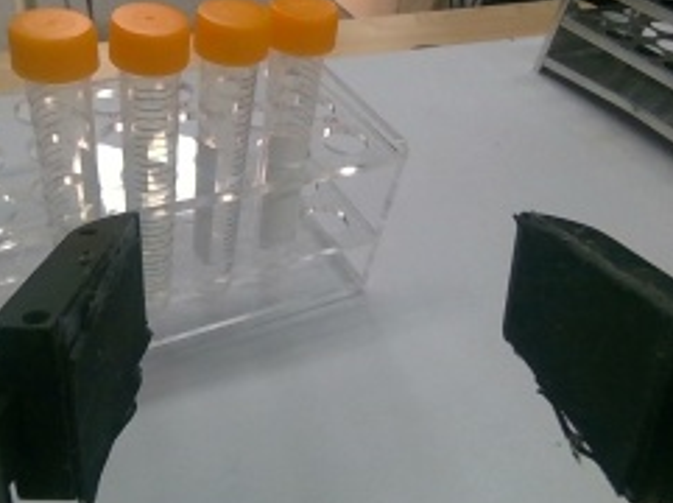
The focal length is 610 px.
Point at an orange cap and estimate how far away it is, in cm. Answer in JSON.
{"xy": [54, 32], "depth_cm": 14.5}
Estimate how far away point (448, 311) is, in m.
0.26
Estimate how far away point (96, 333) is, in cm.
7.8
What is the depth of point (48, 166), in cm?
16.9
